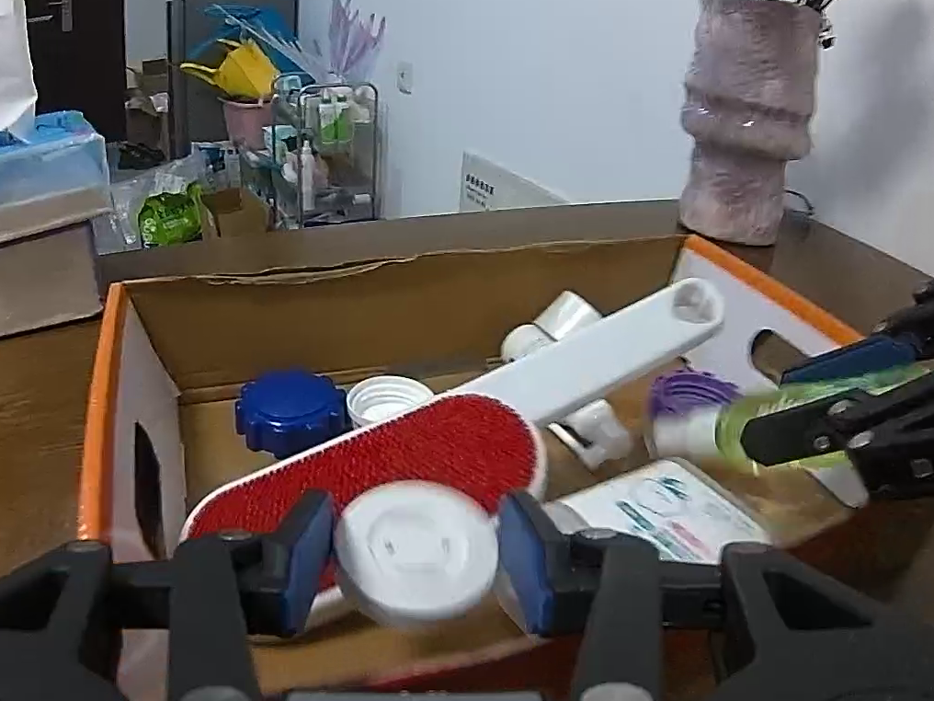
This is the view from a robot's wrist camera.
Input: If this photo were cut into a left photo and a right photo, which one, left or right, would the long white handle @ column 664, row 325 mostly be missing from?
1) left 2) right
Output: 1
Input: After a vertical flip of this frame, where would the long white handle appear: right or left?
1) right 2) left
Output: 1
